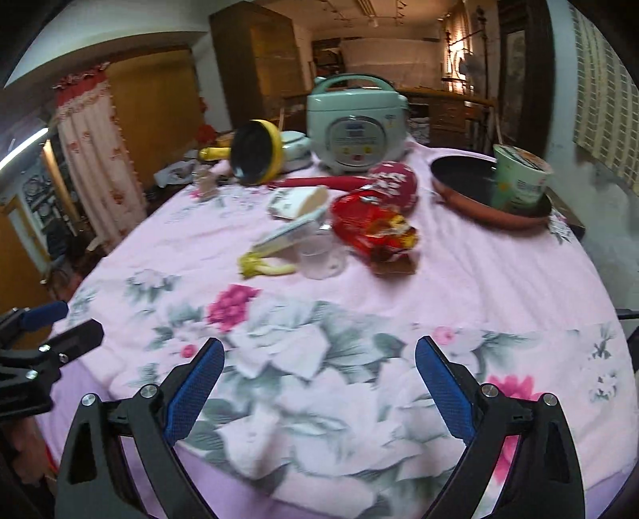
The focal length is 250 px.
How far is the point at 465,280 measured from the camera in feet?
0.79

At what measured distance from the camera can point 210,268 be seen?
307 mm

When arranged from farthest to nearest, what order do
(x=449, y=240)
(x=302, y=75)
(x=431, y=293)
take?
(x=302, y=75) → (x=449, y=240) → (x=431, y=293)

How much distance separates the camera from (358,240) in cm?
26.9

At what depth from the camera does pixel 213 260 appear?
1.047 ft

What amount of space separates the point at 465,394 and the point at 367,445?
11.5cm

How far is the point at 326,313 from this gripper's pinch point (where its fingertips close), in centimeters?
10.2

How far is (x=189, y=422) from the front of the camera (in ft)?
0.21

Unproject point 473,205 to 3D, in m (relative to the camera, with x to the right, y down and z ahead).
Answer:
(0.225, -0.099, 0.302)

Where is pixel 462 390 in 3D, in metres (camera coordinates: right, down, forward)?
(0.048, 0.040, 0.065)

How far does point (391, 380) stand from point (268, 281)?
16.8 centimetres

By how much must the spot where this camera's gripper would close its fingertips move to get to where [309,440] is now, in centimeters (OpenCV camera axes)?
(-1.0, 8.6, 1.9)

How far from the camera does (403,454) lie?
0.431ft

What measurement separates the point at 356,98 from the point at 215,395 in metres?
0.48

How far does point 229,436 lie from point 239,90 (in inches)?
101.09

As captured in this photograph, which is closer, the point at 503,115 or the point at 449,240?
the point at 449,240

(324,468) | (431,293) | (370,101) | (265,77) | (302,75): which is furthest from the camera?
(302,75)

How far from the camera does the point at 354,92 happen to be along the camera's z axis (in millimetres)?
363

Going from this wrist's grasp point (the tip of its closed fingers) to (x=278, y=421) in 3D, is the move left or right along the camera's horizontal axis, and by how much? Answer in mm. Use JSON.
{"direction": "left", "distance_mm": 34}

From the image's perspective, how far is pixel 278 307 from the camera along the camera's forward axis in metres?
0.24

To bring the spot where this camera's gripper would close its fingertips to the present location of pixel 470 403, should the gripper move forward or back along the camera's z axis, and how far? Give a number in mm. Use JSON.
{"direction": "back", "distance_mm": 70}

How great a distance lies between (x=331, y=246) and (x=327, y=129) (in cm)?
27.9

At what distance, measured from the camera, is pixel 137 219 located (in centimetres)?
150.3

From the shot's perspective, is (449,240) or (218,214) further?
(218,214)

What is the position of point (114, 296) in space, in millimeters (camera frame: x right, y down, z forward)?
(-324, 37, 283)

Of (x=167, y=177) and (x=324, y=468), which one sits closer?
(x=324, y=468)

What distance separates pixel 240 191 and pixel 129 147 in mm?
1711
